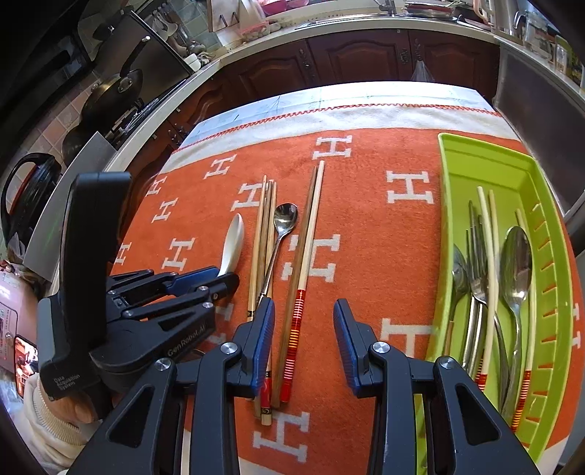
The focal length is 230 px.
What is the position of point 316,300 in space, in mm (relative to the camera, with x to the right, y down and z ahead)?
(11, 39, 176)

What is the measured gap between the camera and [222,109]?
2.320ft

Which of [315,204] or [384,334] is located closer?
[384,334]

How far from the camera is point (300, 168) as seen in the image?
0.832 ft

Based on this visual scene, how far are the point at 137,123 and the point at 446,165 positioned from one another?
74.9 cm

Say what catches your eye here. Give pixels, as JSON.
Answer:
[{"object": "green tray", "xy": [450, 172]}, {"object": "cluttered counter", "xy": [341, 25]}]

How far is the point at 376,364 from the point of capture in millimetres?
73

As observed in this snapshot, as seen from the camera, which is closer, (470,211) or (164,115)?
(470,211)

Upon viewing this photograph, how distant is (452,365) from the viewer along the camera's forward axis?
2.42 inches

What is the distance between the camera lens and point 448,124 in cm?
22.4

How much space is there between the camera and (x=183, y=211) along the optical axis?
29.2 cm

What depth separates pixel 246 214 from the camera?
24.5cm

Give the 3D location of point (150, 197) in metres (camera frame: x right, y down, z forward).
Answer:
(-0.295, -0.105, 0.359)

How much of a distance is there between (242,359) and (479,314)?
0.159 meters

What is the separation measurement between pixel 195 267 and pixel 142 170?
41.2cm

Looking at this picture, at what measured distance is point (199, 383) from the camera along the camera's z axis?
57 millimetres

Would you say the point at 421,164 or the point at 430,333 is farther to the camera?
the point at 421,164

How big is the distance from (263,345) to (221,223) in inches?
7.75
